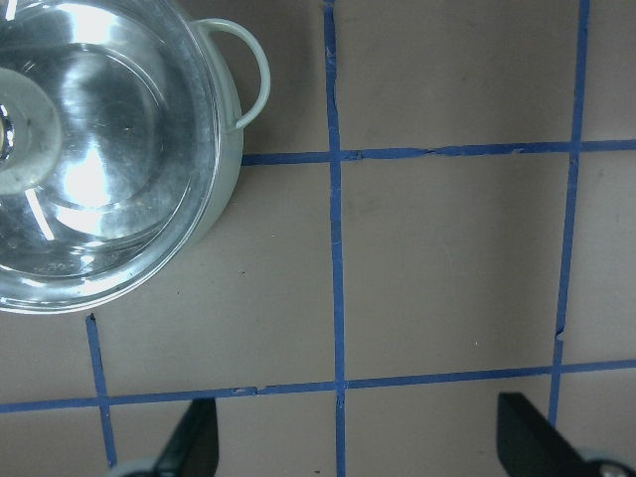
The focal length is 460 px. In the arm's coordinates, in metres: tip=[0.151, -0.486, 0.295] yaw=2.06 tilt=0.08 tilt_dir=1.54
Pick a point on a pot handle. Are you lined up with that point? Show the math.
Pot handle: at (213, 25)
Spot straight below the gripper: (313, 253)
Error right in the image ≈ -0.067 m
Error up in the image ≈ 0.177 m
Image right, in the arm's axes = (cos(yaw), sin(yaw)) = (cos(2.06), sin(2.06)) = (-0.470, 0.883)
Image up, in the arm's axes = (-sin(yaw), cos(yaw)) = (-0.883, -0.470)
Move = error right * image right + error up * image up = -0.067 * (-0.470, 0.883) + 0.177 * (-0.883, -0.470) = (-0.125, -0.142) m
Target = tip + move = (0.151, -0.486) + (-0.125, -0.142) = (0.026, -0.628) m
Distance to move = sqrt((-0.125)^2 + (-0.142)^2) = 0.189 m
Lined up (within 0.02 m)? 0.189 >= 0.02, so no
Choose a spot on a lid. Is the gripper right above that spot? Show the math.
Lid: at (109, 133)
Spot straight below the gripper: (313, 253)
Error right in the image ≈ -0.164 m
Error up in the image ≈ 0.115 m
Image right, in the arm's axes = (cos(yaw), sin(yaw)) = (cos(2.06), sin(2.06)) = (-0.470, 0.883)
Image up, in the arm's axes = (-sin(yaw), cos(yaw)) = (-0.883, -0.470)
Move = error right * image right + error up * image up = -0.164 * (-0.470, 0.883) + 0.115 * (-0.883, -0.470) = (-0.024, -0.199) m
Target = tip + move = (0.151, -0.486) + (-0.024, -0.199) = (0.127, -0.685) m
Distance to move = sqrt((-0.024)^2 + (-0.199)^2) = 0.200 m
Lined up (within 0.02 m)? 0.200 >= 0.02, so no
